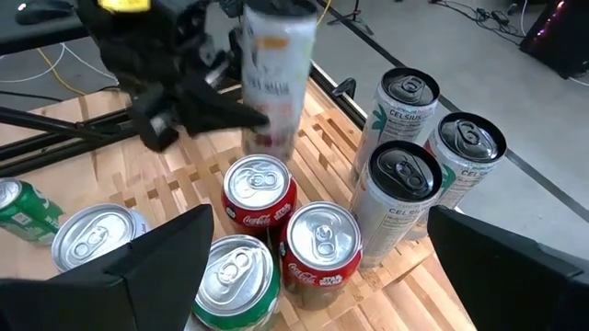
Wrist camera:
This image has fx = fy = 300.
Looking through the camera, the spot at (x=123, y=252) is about 7 cm away.
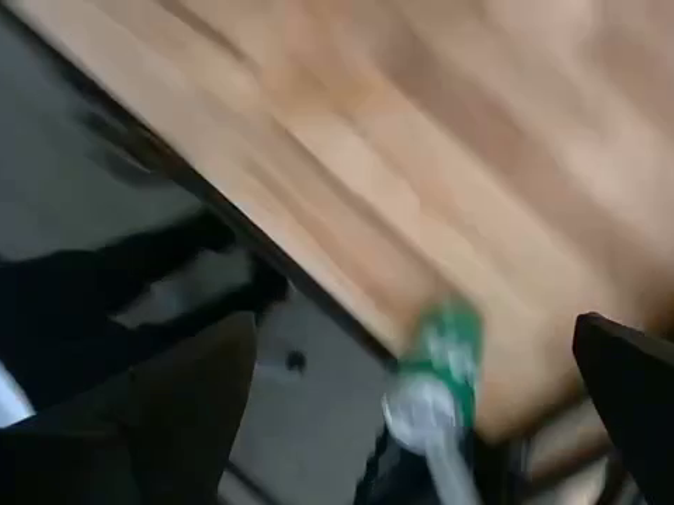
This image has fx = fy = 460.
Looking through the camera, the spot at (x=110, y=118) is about 47 cm away.
